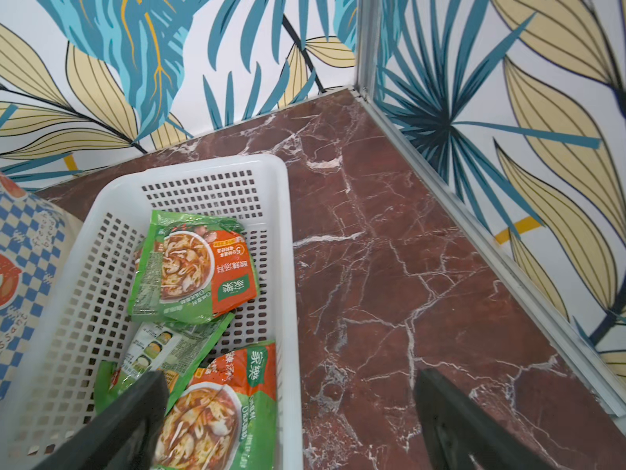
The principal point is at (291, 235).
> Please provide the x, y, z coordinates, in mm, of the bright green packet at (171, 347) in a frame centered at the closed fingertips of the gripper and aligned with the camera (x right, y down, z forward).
(-146, 83, 232)
